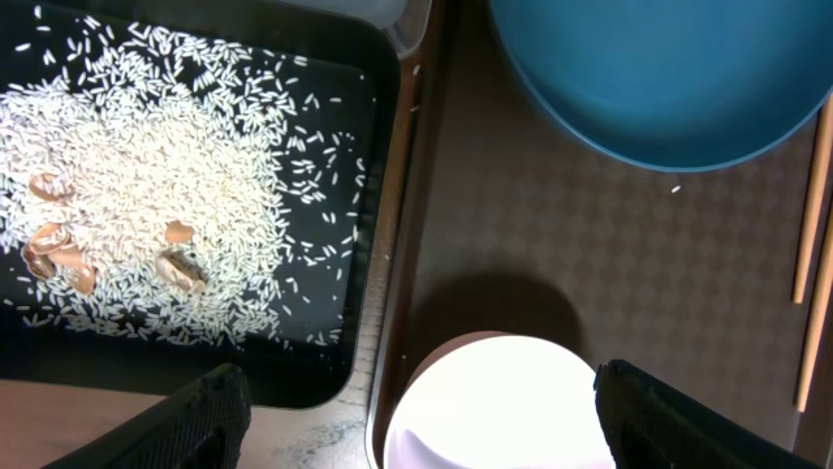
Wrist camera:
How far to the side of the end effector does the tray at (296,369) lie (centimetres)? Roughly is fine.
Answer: 7 centimetres left
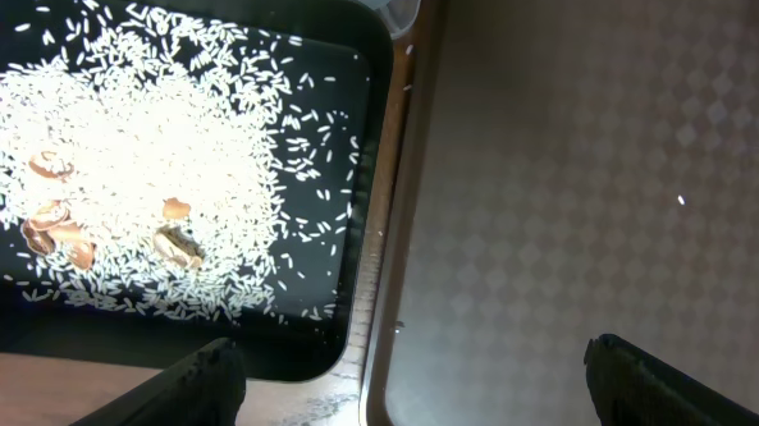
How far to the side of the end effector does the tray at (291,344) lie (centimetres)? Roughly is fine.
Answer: 7 centimetres left
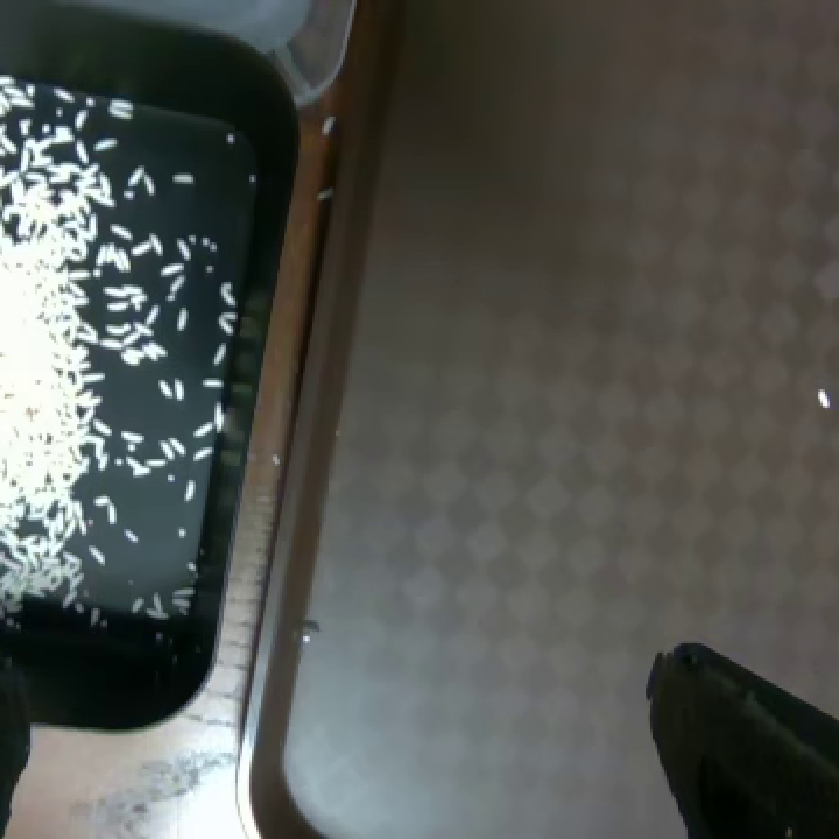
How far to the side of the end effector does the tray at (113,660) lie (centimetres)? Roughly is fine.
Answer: 7 centimetres left
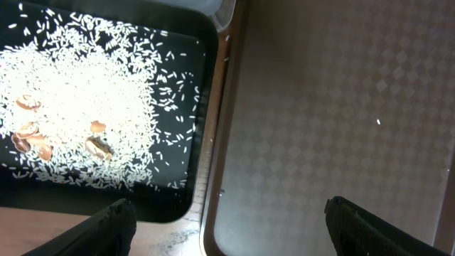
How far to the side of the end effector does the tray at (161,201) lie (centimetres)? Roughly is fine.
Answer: 7 centimetres left
